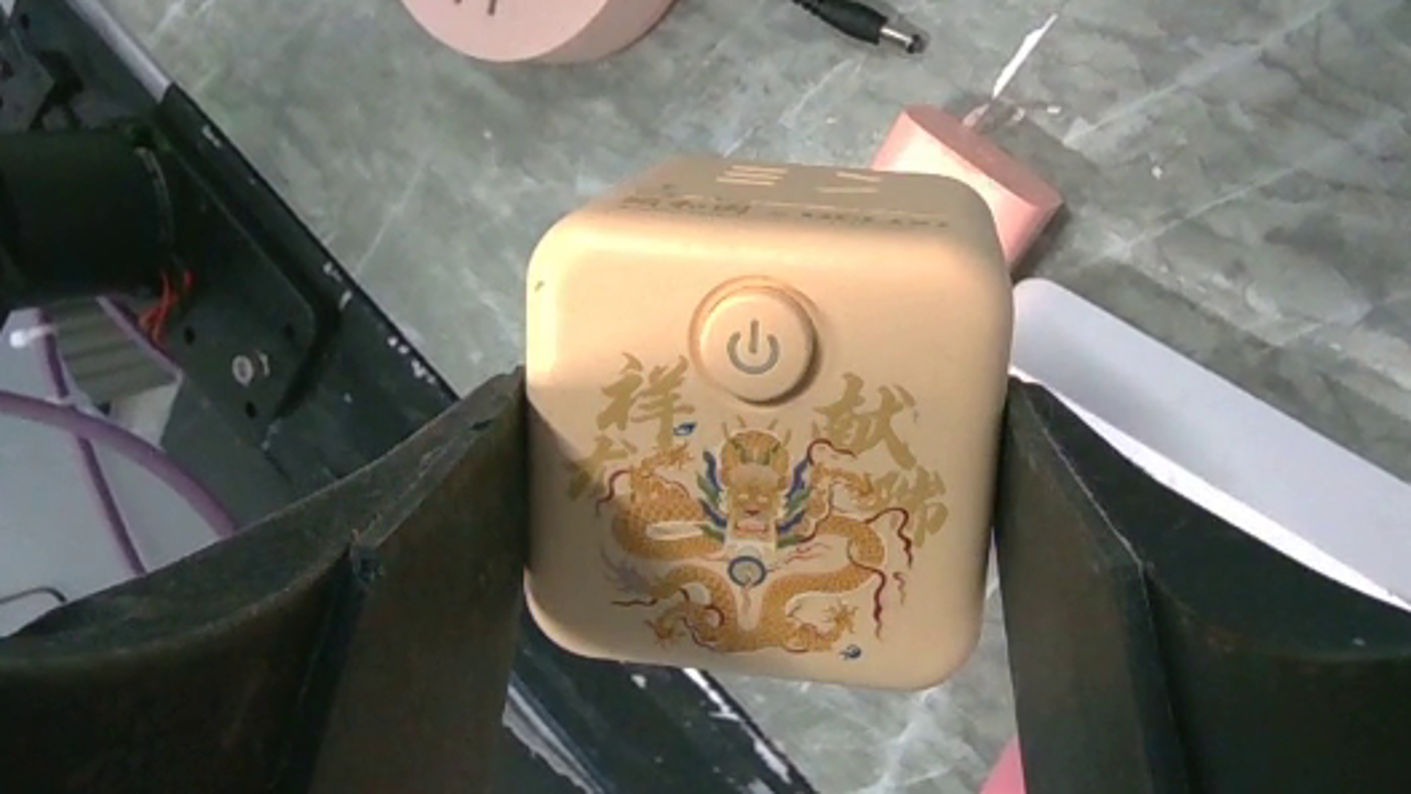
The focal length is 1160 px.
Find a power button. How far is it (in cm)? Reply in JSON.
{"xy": [757, 338], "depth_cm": 12.9}
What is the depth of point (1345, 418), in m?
0.264
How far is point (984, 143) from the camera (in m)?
0.287
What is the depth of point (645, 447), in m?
0.134
